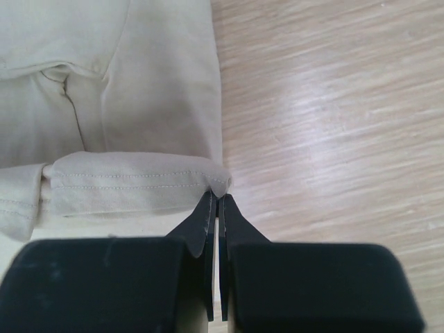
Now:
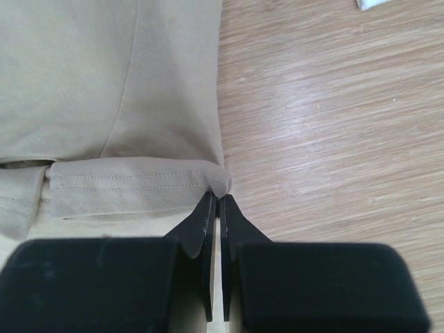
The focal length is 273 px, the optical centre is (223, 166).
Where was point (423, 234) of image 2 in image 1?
[425, 152]
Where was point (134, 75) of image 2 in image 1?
out of view
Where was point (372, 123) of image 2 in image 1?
[361, 30]
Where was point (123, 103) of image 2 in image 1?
[130, 14]
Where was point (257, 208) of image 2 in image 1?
[256, 123]
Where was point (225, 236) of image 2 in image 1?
on the gripper
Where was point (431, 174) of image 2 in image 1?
[427, 85]
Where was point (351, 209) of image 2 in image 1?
[348, 125]
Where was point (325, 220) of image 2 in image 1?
[322, 137]
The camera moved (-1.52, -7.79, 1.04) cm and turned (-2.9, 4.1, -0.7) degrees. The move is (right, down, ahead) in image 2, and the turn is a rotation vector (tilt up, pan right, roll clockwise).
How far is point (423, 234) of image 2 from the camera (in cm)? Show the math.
In image 1: (425, 152)
Lens distortion: small
Without the rotation = (425, 152) rotated by (2.9, -4.1, 0.7) degrees = (397, 141)
Shift in y = 141 - 234 = -93 px
Pixels from centre = 141 - 166 = -25 px
Depth = (focal length · move down - pixels from centre · move ahead) / shift = (273 · (-7.79) - (-25) · 1.04) / (-93) = (-2126.67 - (-26)) / (-93) = -2100.67 / (-93) = 22.6 cm
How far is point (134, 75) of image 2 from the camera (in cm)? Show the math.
In image 1: out of view, so can't triangulate
Estimated depth ≈ 16.2 cm
